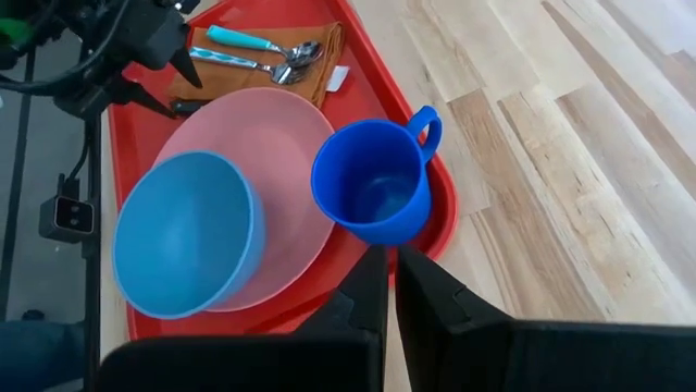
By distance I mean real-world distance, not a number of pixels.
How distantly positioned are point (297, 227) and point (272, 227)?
2.9 cm

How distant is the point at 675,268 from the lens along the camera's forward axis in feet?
0.861

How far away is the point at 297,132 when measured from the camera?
390mm

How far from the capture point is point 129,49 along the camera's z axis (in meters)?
0.321

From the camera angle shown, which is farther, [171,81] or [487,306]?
[171,81]

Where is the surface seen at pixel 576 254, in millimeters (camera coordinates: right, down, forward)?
(181, 46, 285)

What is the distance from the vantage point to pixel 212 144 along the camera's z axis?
0.417m

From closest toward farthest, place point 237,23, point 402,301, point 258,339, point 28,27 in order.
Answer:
point 258,339 → point 402,301 → point 28,27 → point 237,23

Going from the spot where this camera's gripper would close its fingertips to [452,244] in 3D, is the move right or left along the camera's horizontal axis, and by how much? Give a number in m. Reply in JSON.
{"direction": "right", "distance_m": 0.078}

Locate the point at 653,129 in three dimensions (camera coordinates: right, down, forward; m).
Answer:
(0.255, -0.058, 0.298)

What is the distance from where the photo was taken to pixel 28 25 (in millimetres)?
281

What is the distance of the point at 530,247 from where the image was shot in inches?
11.67

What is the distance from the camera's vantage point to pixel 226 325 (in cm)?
34.6

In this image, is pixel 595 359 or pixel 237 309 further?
pixel 237 309

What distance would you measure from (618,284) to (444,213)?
0.141m

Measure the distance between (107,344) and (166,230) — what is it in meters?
0.157

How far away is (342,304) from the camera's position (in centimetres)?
6.7

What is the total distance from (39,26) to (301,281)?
1.001ft

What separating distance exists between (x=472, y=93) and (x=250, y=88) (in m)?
0.243

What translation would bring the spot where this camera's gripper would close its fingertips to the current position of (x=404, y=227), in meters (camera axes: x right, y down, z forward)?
(0.029, 0.005, 0.164)

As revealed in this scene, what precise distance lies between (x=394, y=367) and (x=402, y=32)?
35.4 cm

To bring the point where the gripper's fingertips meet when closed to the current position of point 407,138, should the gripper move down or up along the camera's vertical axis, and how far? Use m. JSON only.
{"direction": "up", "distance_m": 0.061}

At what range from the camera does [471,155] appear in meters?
0.338

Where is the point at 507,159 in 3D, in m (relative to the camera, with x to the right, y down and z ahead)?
(0.142, -0.034, 0.326)

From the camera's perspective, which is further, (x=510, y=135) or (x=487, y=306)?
(x=510, y=135)

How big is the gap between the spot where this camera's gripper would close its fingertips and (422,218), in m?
0.192

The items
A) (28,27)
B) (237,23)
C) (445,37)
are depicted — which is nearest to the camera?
(28,27)
